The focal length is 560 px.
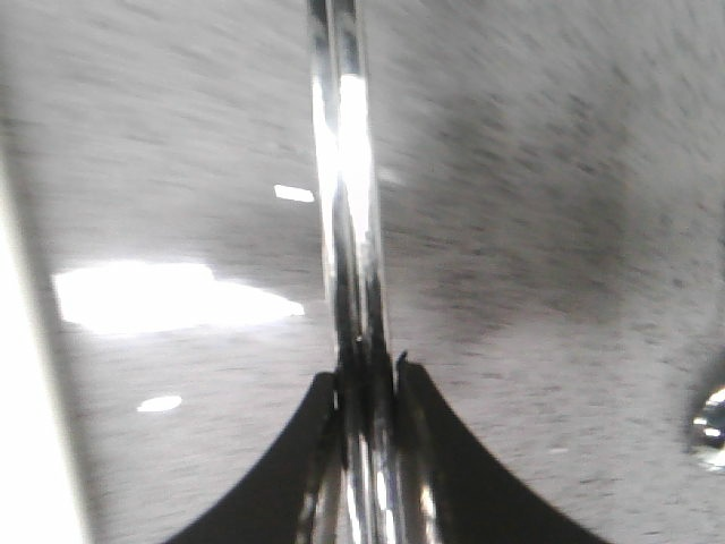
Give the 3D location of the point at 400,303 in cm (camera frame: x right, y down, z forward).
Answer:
(1.3, 1.4, 17.7)

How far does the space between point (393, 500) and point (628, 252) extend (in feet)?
0.375

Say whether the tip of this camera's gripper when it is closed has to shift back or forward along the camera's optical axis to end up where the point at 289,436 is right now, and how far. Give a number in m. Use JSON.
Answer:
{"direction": "back", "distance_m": 0.030}

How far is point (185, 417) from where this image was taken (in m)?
0.184

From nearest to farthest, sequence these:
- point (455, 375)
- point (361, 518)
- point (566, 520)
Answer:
1. point (566, 520)
2. point (361, 518)
3. point (455, 375)

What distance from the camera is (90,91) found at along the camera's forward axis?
0.161 meters

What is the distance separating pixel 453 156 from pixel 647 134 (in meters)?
0.058

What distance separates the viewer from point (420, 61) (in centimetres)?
16.1

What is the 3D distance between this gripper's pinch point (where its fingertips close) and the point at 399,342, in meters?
0.065

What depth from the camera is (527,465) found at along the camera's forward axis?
191 mm

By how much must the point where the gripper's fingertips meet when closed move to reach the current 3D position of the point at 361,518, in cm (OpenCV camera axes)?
(-0.2, 1.8, -0.9)

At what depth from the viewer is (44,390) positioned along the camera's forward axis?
0.177 meters

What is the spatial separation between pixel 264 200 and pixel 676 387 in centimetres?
14.8

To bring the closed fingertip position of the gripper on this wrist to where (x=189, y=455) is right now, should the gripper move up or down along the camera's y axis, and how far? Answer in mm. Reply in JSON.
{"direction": "down", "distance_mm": 33}

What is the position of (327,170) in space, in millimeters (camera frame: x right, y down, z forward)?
(-6, -16, 101)

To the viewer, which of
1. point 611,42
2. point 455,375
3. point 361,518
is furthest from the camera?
point 455,375

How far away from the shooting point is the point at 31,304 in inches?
6.81

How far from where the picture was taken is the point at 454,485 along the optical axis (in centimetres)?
7.2

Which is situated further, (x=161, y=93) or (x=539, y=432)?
(x=539, y=432)

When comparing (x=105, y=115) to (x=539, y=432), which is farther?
(x=539, y=432)

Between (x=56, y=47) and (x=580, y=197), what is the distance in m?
0.159

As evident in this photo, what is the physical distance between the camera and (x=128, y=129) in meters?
0.164

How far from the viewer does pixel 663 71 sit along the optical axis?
0.537 feet

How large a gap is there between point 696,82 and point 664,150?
0.021m

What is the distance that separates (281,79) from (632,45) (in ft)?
0.333

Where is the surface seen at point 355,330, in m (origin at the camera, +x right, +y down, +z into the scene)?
(-0.001, 0.013, 0.104)

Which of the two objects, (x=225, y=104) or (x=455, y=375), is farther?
(x=455, y=375)
